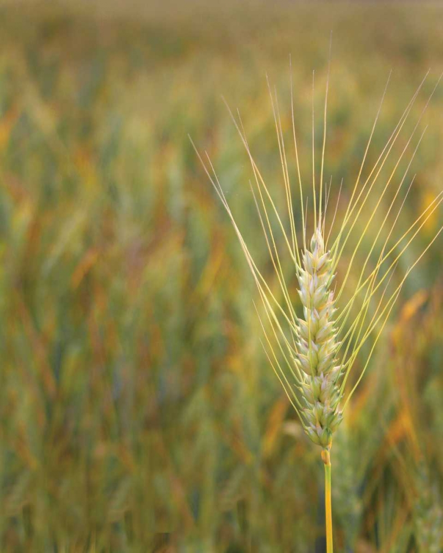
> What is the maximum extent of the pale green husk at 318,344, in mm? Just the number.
85
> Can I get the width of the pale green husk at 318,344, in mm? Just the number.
16
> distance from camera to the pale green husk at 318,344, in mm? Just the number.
348
